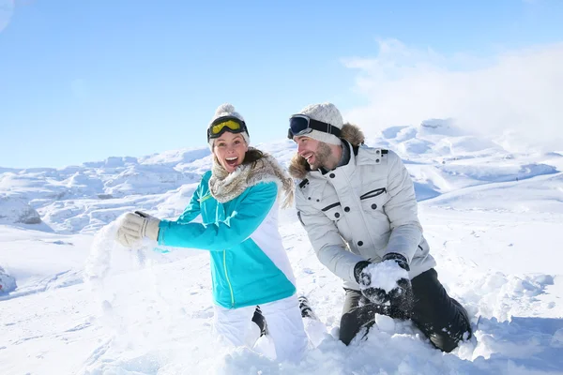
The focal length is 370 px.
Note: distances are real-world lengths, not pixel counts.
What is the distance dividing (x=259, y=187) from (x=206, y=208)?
59 centimetres

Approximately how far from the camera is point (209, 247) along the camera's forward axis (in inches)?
97.7

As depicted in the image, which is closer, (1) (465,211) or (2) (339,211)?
(2) (339,211)

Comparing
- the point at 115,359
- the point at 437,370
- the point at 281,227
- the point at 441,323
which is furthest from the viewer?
the point at 281,227

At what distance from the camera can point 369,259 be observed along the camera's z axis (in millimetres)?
3057

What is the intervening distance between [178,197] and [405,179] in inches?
2896

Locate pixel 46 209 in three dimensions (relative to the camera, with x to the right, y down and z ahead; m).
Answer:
(-46.73, 4.38, 74.19)

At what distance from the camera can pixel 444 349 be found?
268cm

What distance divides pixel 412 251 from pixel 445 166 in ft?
194

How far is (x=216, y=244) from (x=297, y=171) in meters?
1.06

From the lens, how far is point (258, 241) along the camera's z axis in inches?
113

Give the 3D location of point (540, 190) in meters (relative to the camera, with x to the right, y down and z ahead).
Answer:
(23.29, 0.29, 33.50)

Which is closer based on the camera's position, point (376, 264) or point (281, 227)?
point (376, 264)

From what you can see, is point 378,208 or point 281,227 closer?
point 378,208

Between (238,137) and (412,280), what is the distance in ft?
5.96

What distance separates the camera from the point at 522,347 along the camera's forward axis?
7.61 ft

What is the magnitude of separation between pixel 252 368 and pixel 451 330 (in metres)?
1.46

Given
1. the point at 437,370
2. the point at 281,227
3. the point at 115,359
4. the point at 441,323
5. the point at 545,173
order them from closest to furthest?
the point at 437,370
the point at 441,323
the point at 115,359
the point at 281,227
the point at 545,173

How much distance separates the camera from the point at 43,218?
216ft

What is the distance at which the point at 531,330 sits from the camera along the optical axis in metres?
2.58

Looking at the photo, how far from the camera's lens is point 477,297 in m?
3.55

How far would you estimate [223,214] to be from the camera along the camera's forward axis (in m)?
2.90

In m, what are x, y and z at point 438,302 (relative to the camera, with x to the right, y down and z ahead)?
(1.19, 0.87, 2.83)
